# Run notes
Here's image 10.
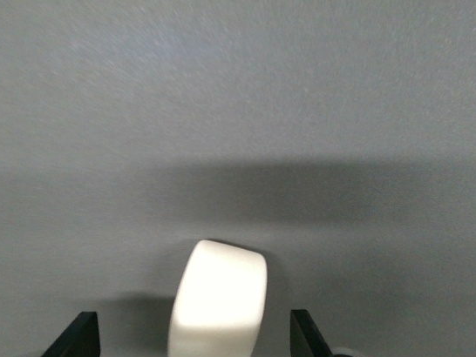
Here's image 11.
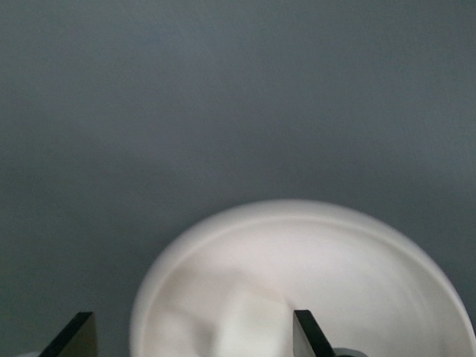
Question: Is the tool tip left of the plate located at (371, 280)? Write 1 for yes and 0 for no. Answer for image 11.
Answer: 1

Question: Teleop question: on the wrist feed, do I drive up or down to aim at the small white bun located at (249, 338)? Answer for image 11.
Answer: Down

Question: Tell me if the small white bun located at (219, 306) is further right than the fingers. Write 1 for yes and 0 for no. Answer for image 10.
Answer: 1

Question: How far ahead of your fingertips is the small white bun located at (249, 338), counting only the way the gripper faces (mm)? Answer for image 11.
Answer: 61 mm

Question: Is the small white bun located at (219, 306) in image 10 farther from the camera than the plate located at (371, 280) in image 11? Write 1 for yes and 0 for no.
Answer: 0

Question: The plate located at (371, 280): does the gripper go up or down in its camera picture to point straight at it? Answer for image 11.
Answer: Up

